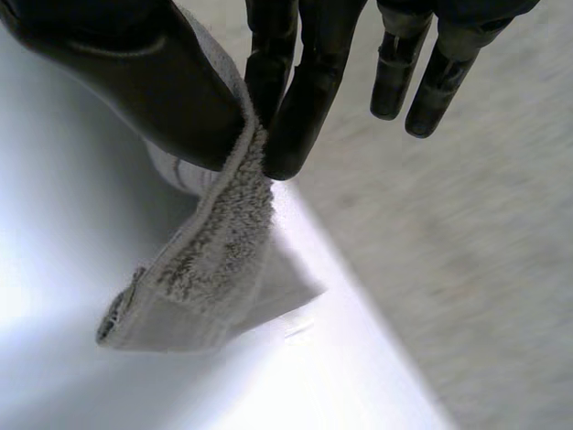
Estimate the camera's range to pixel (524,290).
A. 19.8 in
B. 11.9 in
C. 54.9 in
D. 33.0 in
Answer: A. 19.8 in
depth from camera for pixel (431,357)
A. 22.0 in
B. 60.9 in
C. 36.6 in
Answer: A. 22.0 in
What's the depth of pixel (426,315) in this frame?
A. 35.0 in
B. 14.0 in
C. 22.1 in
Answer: C. 22.1 in
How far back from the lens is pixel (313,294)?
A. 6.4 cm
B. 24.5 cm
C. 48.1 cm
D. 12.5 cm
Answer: C. 48.1 cm
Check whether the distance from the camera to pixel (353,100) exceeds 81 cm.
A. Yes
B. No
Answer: B. No
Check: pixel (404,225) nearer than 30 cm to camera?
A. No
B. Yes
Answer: A. No
